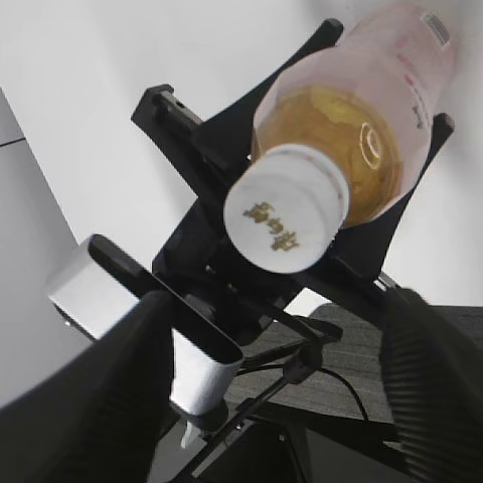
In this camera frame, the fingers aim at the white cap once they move up.
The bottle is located 0.080 m from the end effector's fingertips.
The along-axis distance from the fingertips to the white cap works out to 0.028 m.
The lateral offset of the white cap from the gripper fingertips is 0.003 m to the right.
